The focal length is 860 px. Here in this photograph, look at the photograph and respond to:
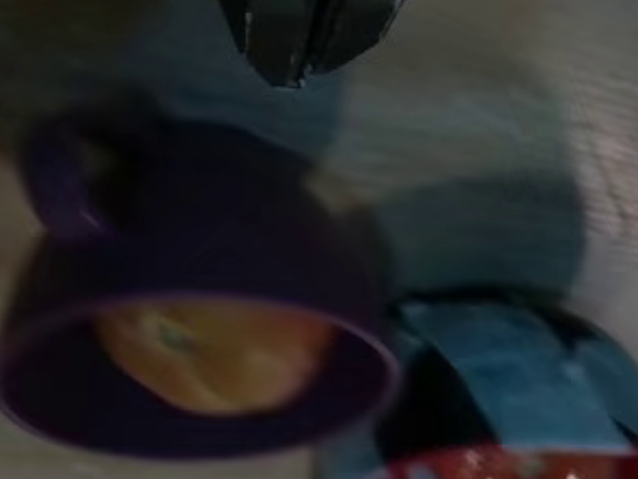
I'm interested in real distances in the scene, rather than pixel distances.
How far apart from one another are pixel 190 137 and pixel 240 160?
0.02 m

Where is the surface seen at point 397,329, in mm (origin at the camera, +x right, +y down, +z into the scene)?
(27, 32, 316)

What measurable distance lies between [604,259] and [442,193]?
0.271 feet

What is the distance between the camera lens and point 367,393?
247 mm

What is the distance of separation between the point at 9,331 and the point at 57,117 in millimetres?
62

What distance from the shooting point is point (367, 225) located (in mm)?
297

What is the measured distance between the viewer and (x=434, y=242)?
308 millimetres

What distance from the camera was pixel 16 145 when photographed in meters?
0.24

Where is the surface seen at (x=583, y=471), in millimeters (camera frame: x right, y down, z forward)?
(100, 88, 346)

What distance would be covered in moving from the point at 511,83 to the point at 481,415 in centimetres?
10.9

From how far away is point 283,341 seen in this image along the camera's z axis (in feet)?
0.77

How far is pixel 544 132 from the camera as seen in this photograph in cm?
25.9

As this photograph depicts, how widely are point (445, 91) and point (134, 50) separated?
8.6 centimetres

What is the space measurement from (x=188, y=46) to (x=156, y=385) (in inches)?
3.71

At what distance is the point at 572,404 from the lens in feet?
0.95

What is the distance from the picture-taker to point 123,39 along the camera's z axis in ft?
0.69

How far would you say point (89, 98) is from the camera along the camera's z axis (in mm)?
228

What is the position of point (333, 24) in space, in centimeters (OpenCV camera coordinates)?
(0.1, -2.2, 8.7)
